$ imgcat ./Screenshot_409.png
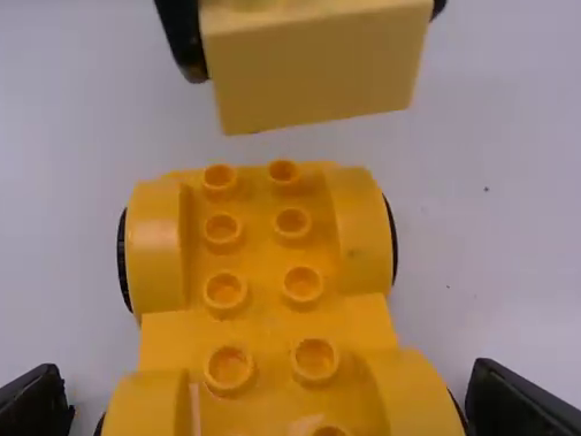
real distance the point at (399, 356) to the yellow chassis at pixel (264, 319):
2.8 cm
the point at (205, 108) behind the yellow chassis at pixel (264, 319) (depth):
7.7 cm
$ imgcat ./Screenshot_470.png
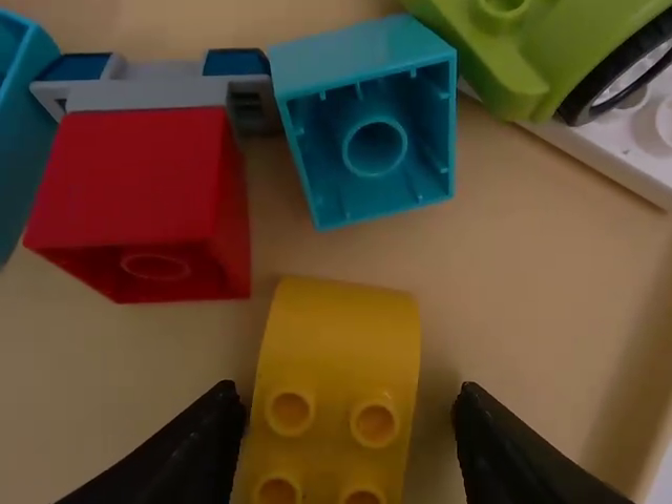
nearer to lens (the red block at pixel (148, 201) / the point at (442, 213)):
the red block at pixel (148, 201)
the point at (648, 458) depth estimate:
8.9 cm
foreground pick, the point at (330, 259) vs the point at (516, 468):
the point at (516, 468)
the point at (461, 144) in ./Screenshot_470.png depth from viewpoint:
9.9 cm
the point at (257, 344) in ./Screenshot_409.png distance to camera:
8.9 cm
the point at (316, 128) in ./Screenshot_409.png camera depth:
16.5 cm
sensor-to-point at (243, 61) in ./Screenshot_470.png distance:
8.3 cm
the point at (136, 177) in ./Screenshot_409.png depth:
14.6 cm
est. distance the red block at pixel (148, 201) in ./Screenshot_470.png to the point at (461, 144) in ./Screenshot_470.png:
7.1 cm
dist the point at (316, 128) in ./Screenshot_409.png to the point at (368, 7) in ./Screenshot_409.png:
9.7 cm
